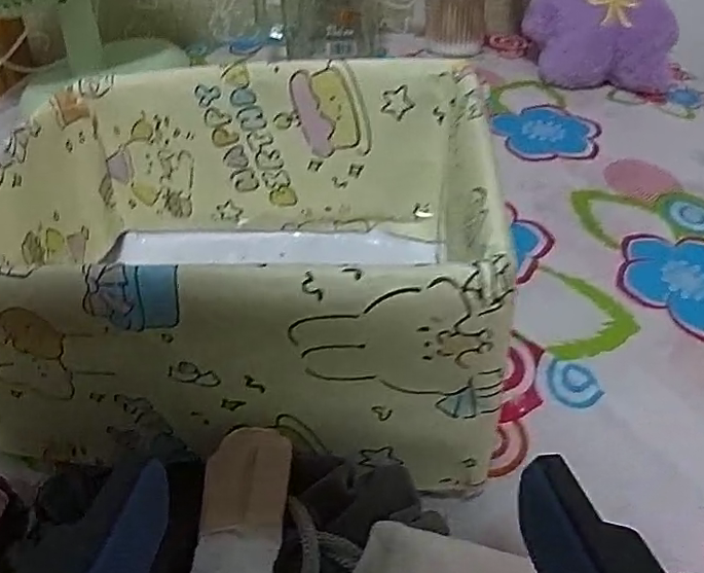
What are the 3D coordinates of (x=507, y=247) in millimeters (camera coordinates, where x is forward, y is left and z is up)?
(153, -38, 10)

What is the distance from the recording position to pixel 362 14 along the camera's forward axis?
47.9cm

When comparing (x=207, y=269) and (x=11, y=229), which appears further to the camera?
(x=11, y=229)

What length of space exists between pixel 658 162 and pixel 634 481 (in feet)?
0.84

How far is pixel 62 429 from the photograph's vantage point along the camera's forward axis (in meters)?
0.20

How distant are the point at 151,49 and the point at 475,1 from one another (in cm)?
31.1

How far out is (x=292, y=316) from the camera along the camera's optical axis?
154 mm

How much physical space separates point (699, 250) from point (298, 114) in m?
0.22

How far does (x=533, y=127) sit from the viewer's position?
42.5 centimetres

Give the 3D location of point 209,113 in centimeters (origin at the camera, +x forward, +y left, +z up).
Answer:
(27.8, 6.5, 7.9)

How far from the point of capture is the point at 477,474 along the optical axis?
19.2cm

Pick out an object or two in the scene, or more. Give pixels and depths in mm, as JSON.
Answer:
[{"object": "yellow cartoon-printed fabric box", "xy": [204, 338], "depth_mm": 164}]

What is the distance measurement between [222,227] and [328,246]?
0.06 meters

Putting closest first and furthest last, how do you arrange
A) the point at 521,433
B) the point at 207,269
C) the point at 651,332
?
the point at 207,269
the point at 521,433
the point at 651,332

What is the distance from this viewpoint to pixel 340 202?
0.30 m

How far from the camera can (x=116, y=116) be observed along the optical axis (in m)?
0.28

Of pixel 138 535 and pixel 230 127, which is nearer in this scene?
pixel 138 535

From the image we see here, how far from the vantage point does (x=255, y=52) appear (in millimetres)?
585
